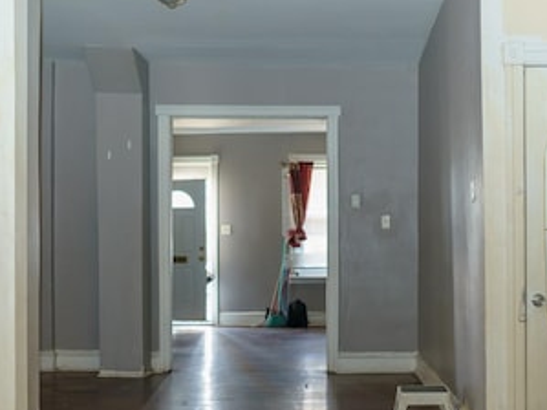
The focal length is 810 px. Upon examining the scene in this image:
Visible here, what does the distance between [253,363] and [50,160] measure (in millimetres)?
2434

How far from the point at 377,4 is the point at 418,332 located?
274cm

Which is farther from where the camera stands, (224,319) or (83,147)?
(224,319)

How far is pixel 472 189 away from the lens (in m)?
3.89

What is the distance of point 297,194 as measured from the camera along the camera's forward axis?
11.2 m

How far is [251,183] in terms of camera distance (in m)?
11.4

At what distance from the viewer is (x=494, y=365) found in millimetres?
3500

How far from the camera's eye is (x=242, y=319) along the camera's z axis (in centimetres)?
1129

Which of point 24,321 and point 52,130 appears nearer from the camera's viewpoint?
point 24,321

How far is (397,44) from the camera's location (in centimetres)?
596

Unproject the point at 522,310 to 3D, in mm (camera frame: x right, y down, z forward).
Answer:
(1118, 471, 3517)

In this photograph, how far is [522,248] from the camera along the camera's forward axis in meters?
3.55

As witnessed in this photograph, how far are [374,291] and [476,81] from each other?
3.08 m

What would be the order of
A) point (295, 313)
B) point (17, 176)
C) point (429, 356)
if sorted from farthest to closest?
point (295, 313) → point (429, 356) → point (17, 176)

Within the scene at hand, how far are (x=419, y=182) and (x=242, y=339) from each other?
3794 mm

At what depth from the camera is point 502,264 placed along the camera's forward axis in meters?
3.53

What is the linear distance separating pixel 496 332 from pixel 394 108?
3378 millimetres

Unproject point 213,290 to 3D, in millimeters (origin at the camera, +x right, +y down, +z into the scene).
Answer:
(-831, 1198, 11430)

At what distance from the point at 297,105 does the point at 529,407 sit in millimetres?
3721

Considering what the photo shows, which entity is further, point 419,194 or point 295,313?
point 295,313

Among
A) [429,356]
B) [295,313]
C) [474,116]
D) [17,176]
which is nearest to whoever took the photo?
[17,176]

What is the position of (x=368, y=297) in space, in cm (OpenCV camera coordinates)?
(78, 76, 654)

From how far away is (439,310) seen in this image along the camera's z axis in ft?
17.0
